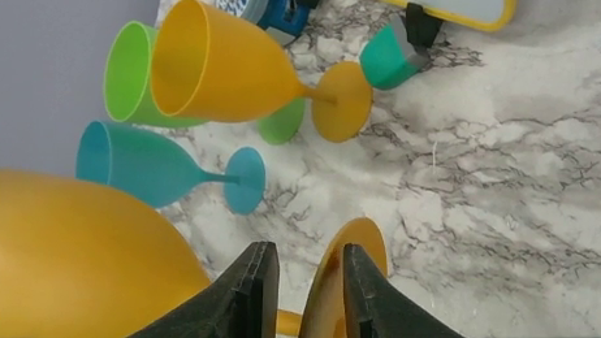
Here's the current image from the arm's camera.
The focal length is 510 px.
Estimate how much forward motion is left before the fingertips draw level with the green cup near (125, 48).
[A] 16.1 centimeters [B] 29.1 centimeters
[B] 29.1 centimeters
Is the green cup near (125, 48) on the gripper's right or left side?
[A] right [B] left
[B] left
